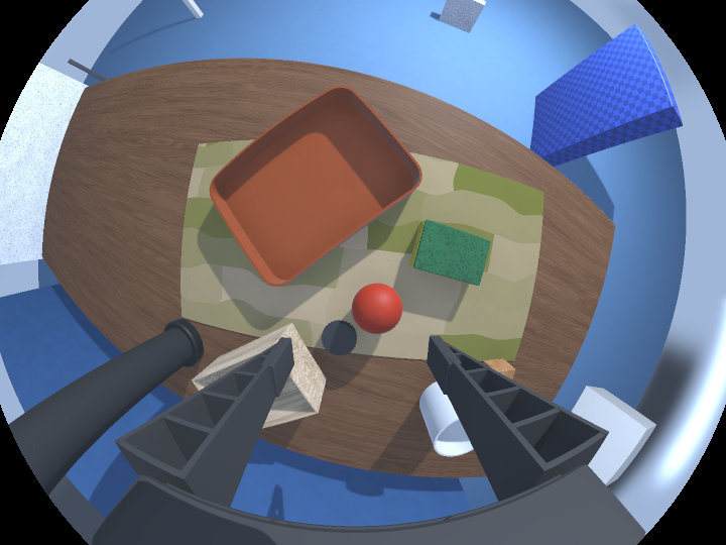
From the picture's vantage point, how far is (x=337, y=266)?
1.109 ft

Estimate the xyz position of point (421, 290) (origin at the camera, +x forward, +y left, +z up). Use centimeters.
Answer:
(34.3, -8.6, -2.6)

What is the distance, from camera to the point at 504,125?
1.035m

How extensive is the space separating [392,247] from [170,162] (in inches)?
17.07

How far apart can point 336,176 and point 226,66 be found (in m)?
0.352

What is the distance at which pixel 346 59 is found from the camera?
0.982 meters

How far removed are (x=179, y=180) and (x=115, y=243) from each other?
0.246 m

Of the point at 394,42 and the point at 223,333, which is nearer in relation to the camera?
the point at 223,333

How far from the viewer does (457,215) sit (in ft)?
1.085

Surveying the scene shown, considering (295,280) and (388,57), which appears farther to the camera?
(388,57)

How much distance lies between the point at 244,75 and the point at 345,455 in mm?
755

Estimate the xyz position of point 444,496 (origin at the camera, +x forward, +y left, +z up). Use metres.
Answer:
(0.461, -0.239, -0.658)

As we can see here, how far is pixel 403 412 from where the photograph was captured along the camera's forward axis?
371 mm

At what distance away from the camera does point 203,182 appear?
1.045 ft

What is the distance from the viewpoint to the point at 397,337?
352 millimetres

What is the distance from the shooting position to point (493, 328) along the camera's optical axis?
353mm
